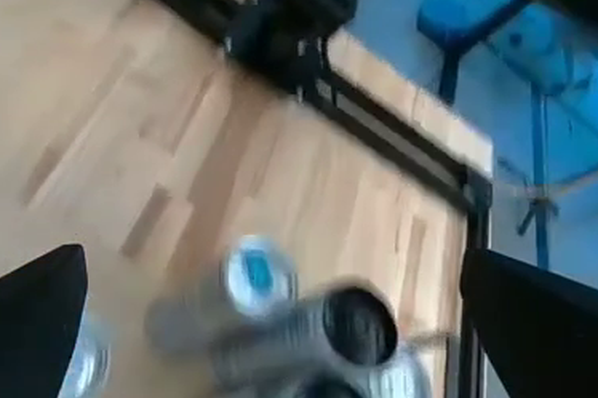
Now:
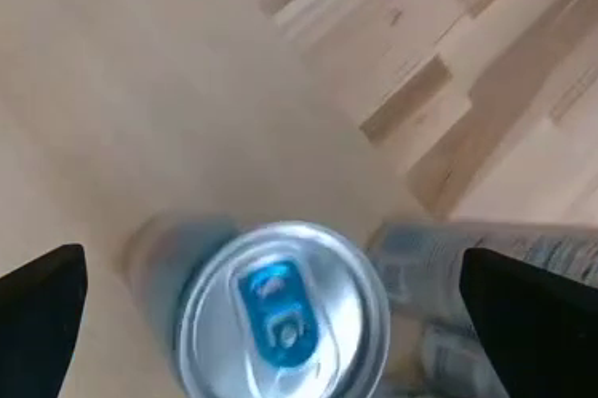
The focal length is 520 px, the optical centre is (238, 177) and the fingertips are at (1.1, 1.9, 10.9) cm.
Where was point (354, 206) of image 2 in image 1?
[127, 304]
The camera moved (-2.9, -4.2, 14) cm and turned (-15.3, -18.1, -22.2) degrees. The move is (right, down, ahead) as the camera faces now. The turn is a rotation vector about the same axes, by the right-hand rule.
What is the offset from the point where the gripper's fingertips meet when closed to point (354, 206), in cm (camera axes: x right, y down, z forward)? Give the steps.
In image 1: (127, 304)
Lens distortion: small
With the camera's turn undone = (127, 304) rotated by (15.3, 18.1, 22.2) degrees = (279, 146)
Disparity in x = 279 - 354 = -75 px
Pixels from centre = 279 - 238 = 41 px
Depth = (focal length · move right - pixels from centre · move ahead) / disparity = (520 · (-2.9) - 41 · 14) / (-75) = (-1508 - 574) / (-75) = -2082 / (-75) = 27.8 cm
Right of the camera = (x - centre x) · depth / focal length = (354 - 238) · 27.8 / 520 = 6.2 cm
Down from the camera = (y - centre y) · depth / focal length = (206 - 177) · 27.8 / 520 = 1.6 cm
From the fingertips = (right, down, depth) - fingertips = (6.2, 1.6, 27.8) - (1.1, 1.9, 10.9) = (5.1, -0.3, 16.9) cm
Between the fingers? no
